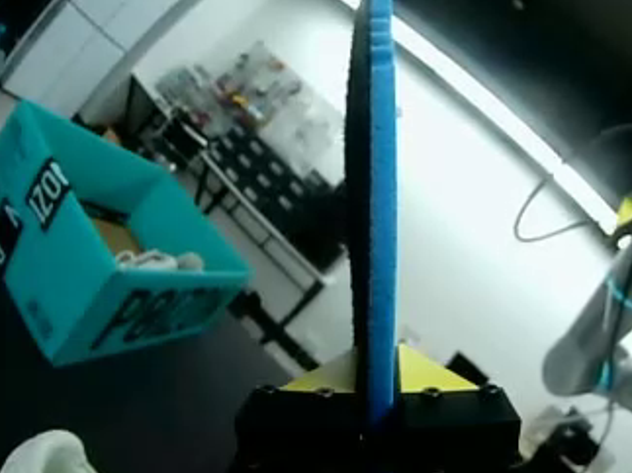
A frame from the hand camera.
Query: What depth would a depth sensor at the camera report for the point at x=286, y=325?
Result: About 10.5 feet.
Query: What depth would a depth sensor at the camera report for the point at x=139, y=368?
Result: About 1.7 feet.
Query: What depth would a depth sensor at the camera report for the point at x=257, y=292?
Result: About 10.7 feet.
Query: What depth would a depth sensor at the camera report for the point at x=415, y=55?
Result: About 10.7 feet.
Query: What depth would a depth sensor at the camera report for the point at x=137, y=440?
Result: About 1.3 feet.
